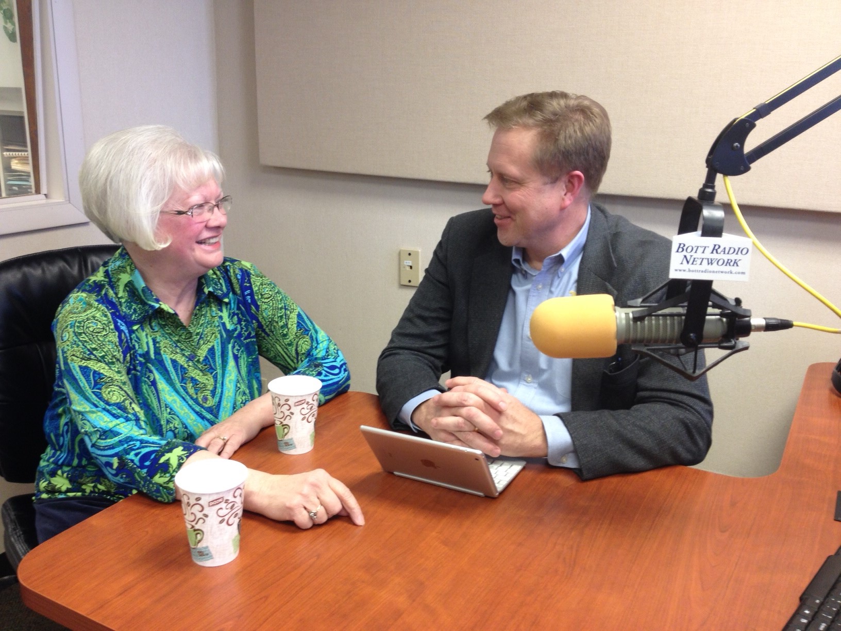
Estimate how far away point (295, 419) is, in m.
1.262
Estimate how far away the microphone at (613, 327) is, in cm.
84.9
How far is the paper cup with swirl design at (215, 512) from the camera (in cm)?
94.1
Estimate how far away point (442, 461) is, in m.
1.127
